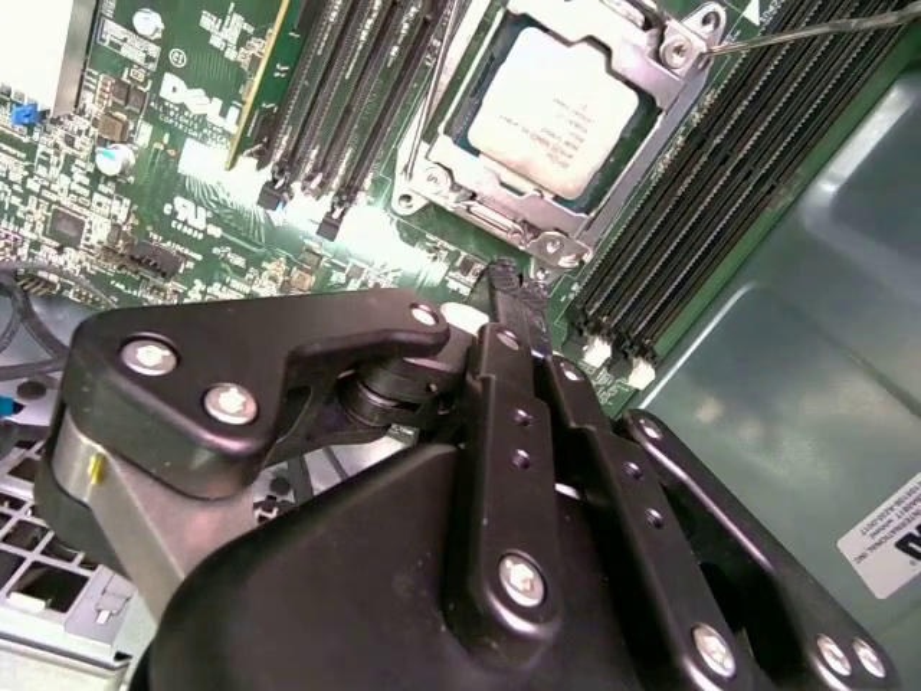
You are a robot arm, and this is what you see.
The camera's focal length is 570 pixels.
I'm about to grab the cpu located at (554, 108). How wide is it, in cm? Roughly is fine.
The true width of the cpu located at (554, 108) is 4 cm.
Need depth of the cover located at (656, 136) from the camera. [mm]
The distance from the camera to the cover located at (656, 136) is 185 mm.
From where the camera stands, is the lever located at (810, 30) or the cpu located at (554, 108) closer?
Out of the lever located at (810, 30) and the cpu located at (554, 108), closest to the camera is the lever.
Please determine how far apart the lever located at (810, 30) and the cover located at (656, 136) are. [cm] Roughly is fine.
A straight line from the lever located at (810, 30) to the cover located at (656, 136) would be 6 cm long.
